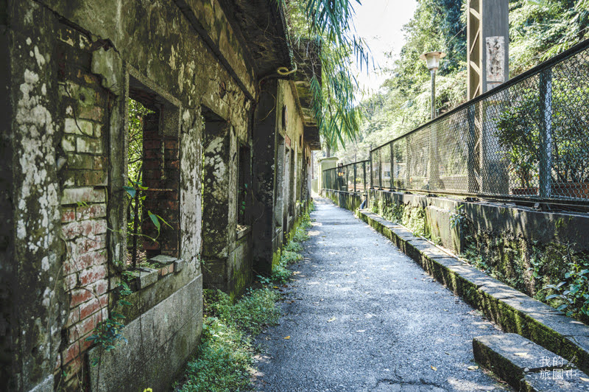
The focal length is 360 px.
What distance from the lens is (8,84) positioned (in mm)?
1151

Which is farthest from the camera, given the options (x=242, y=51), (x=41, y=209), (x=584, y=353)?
(x=242, y=51)

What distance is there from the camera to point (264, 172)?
539 cm

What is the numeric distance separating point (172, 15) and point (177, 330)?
2213mm

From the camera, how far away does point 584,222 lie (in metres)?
2.77

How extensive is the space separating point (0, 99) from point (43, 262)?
0.58 m

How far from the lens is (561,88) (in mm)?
3137

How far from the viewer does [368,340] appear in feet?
11.0

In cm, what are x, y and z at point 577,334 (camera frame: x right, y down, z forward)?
(196, 95, 248)

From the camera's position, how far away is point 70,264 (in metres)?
1.49

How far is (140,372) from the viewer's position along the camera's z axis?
205 cm

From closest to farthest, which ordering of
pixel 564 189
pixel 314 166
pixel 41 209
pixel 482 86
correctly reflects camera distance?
pixel 41 209
pixel 564 189
pixel 482 86
pixel 314 166

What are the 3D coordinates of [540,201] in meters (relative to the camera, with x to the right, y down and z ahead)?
(2.38, 0.05, 3.47)

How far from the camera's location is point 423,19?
21656 millimetres

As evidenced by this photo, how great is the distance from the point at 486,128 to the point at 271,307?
352cm

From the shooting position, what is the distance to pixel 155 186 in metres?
2.63

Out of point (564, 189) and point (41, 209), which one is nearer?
point (41, 209)

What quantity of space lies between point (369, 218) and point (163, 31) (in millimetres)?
9281

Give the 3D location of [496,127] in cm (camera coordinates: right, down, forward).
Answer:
(241, -82, 428)

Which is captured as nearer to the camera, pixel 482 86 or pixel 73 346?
pixel 73 346

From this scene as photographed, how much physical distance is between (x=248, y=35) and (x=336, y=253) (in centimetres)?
461

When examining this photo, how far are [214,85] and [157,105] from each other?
1.02m

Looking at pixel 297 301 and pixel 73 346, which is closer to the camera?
pixel 73 346
